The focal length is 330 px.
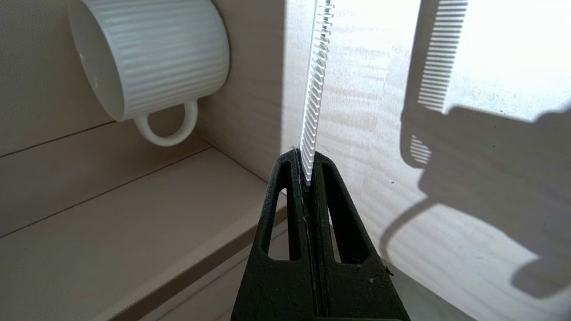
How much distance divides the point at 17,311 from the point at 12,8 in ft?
0.690

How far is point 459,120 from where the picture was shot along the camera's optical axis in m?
0.167

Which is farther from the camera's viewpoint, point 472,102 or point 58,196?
point 58,196

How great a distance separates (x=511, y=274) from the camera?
17.9cm

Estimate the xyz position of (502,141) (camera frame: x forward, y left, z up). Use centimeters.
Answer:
(15.8, -10.3, 0.9)

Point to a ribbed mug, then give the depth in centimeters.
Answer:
(154, 51), 23.3 centimeters

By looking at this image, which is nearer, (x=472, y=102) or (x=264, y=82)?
(x=472, y=102)

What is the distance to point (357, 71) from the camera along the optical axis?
0.198 metres

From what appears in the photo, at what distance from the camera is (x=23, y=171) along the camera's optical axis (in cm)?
26.7

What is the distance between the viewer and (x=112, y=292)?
21.1 centimetres

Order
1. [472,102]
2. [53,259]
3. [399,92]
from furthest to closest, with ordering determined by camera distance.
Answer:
[53,259] > [399,92] > [472,102]

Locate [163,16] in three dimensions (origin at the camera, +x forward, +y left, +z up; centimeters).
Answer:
(24.0, 8.9, 10.6)

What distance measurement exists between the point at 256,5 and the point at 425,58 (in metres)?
0.130

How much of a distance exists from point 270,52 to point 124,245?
183 mm

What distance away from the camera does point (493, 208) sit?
0.172 metres

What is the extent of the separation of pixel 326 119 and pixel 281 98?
1.79 inches

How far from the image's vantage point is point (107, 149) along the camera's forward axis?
1.013 ft

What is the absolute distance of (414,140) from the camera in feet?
0.619

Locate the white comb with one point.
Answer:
(315, 87)
